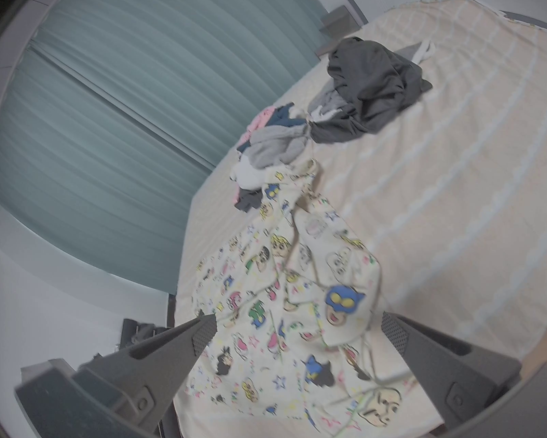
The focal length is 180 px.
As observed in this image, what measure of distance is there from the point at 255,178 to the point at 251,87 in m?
1.186

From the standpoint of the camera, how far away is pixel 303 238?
28.2cm

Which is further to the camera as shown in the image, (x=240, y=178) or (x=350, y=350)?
(x=240, y=178)

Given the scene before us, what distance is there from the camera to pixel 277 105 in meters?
0.981

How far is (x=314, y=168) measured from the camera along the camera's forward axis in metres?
0.348

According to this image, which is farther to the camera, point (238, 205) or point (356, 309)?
point (238, 205)

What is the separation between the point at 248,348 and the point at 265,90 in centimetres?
160.4

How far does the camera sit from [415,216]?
0.614 feet

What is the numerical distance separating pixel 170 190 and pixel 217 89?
908mm

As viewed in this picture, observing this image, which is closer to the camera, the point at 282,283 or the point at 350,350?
the point at 350,350

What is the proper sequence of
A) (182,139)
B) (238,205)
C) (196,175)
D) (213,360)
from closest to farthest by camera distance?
(213,360), (238,205), (182,139), (196,175)

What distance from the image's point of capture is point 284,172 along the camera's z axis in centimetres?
38.6

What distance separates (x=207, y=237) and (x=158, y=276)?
1669 millimetres

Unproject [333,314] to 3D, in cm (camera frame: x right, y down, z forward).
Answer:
(6.6, 10.7, 17.5)

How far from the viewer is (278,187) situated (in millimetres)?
420

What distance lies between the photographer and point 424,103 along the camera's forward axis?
0.240 metres

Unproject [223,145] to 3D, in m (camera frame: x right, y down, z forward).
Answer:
(-0.421, -0.600, 1.395)

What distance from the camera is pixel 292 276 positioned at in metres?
0.271

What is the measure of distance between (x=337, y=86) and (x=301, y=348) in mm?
539

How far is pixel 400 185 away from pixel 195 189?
1.579m

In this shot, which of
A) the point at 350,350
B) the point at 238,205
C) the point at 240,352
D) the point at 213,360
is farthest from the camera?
the point at 238,205

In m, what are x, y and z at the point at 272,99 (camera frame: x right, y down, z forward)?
(-0.032, -0.983, 1.312)

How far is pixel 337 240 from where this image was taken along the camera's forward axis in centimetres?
23.3
